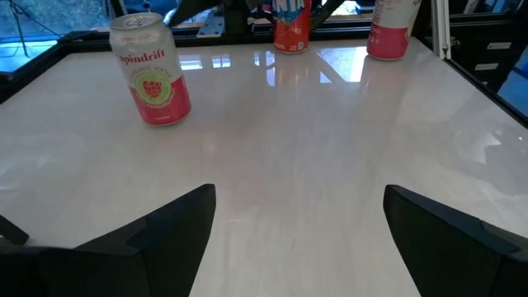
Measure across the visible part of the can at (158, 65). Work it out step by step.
Physical size ≈ 6.3 cm
Opposite edges: (125, 77), (178, 59)
Size in the image = sqrt((178 - 125)^2 + (77 - 59)^2) = 56 px
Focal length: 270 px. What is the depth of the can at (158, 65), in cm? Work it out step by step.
Distance = focal length * physical size / size in the image = 270 * 6.3 / 56 = 30.4 cm
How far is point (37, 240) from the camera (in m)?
0.237
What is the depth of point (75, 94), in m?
0.429
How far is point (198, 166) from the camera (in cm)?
29.7
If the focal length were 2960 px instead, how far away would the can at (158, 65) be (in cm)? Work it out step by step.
Distance = focal length * physical size / size in the image = 2960 * 6.3 / 56 = 333.0 cm
